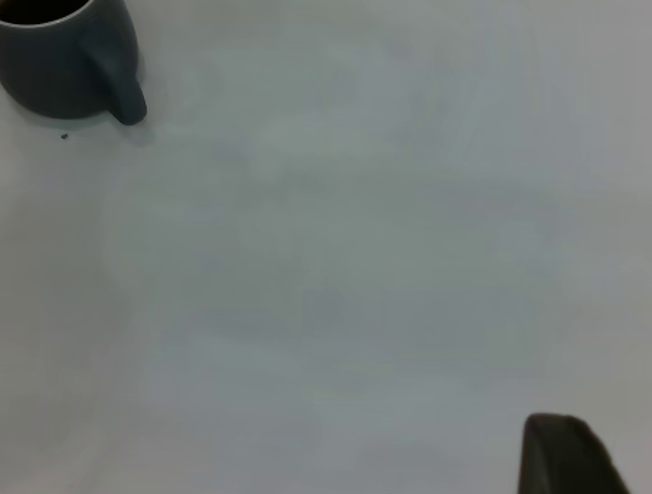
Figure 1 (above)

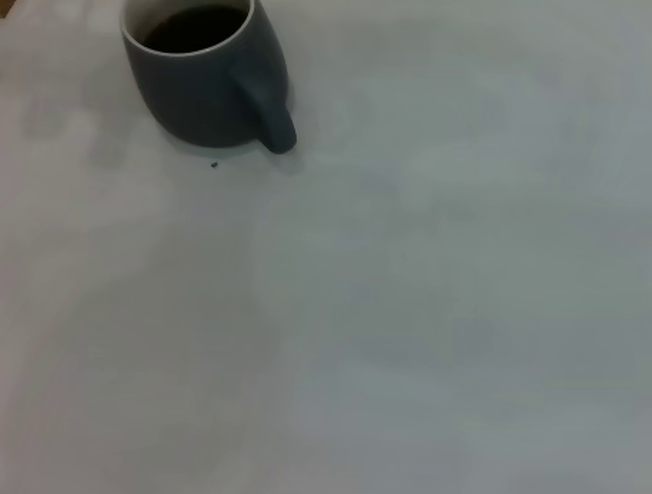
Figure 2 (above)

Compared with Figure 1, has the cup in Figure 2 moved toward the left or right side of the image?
right

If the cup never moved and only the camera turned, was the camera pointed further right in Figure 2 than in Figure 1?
no

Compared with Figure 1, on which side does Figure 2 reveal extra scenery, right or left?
left

